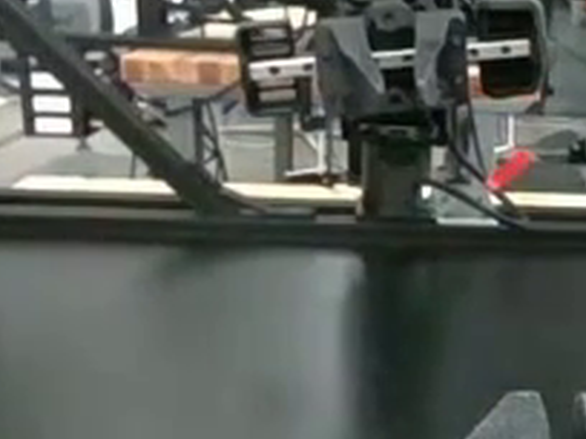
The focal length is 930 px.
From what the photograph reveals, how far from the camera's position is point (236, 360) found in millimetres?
590

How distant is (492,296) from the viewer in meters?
0.678

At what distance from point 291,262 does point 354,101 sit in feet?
0.779

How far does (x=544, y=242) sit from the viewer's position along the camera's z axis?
79.8 centimetres

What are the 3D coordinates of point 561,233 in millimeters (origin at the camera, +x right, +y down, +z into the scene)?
(236, 12, 802)

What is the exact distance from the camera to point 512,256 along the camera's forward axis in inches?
30.11

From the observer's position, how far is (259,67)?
0.591 meters

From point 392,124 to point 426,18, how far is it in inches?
7.85

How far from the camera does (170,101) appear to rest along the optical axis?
2.436 meters

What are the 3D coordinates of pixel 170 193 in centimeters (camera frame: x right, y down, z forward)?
(-10.8, -2.2, 92.2)

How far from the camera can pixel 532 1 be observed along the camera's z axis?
0.573 metres

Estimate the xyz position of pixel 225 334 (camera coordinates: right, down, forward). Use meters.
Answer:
(-0.041, 0.076, 0.632)

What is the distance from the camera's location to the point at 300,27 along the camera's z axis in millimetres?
586

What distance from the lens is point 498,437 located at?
0.292 feet
